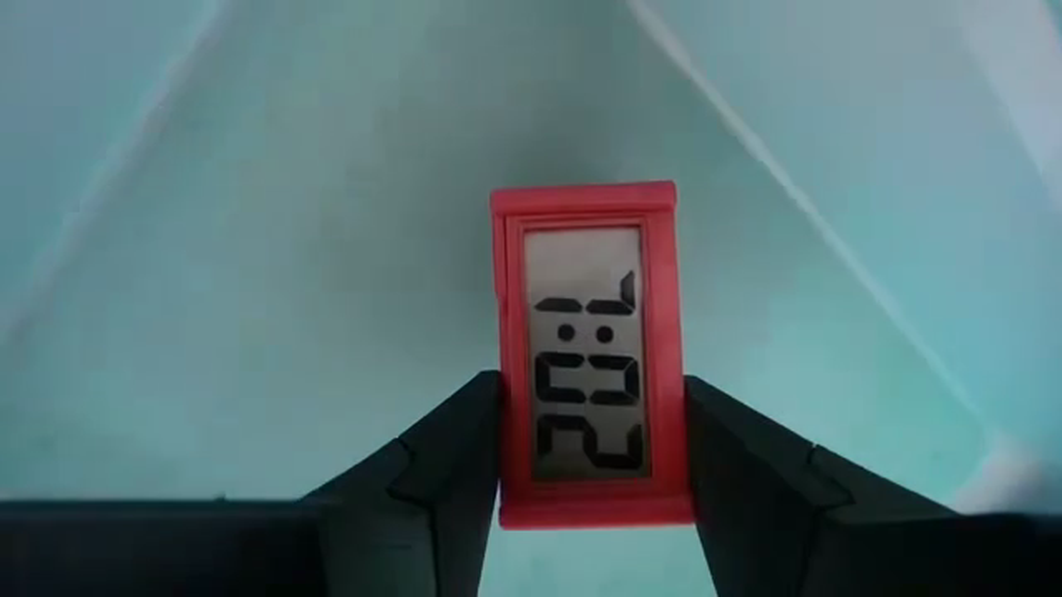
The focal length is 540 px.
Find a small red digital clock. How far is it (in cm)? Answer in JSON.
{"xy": [594, 473], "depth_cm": 9.5}
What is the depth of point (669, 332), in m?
0.095
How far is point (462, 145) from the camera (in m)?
0.106
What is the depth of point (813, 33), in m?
0.111
